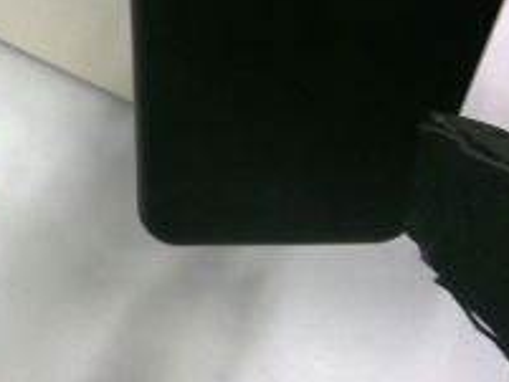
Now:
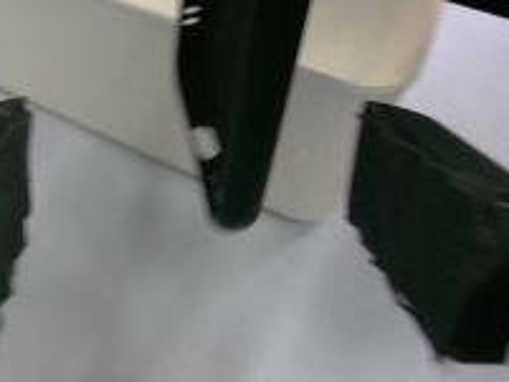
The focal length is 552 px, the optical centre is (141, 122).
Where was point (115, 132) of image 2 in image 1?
[115, 86]
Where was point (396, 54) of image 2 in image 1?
hidden
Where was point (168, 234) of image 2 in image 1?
hidden
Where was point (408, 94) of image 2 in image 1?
hidden
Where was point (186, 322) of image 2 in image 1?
[190, 289]
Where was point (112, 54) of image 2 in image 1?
[114, 2]
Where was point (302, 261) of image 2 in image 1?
hidden
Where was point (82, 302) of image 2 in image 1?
[81, 267]
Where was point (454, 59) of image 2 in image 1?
hidden
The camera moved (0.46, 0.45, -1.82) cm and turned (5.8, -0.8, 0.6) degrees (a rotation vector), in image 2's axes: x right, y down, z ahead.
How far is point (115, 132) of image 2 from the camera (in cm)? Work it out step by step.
Same point in image 1: (115, 86)
Lens distortion: small
Without the rotation = (115, 86) rotated by (-5.8, 0.8, -0.6) degrees = (123, 142)
Shift in y = 142 - 132 = 10 px
Pixels from centre = 142 - 122 = 20 px
Depth = (focal length × move down - pixels from centre × move ahead) / shift = (552 × 0.45 - 20 × (-1.82)) / 10 = (248.4 - (-36.4)) / 10 = 284.8 / 10 = 28.5 cm
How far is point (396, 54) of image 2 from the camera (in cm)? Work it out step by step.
Same point in image 1: hidden, so can't triangulate
Depth ≈ 25.2 cm
